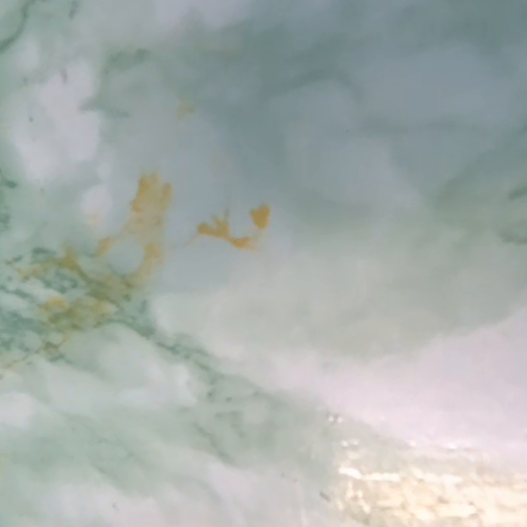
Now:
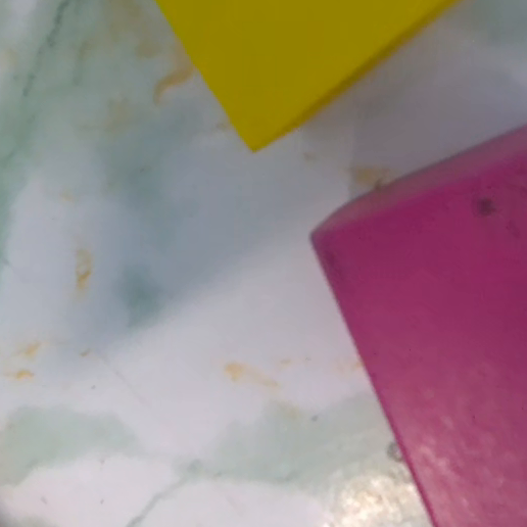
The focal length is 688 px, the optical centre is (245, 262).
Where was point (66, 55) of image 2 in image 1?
out of view
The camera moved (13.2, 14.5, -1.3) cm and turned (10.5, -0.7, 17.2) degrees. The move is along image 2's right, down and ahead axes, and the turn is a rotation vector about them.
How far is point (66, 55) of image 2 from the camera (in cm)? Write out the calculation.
Match in image 1: out of view, so can't triangulate
Estimated depth: about 10.5 cm
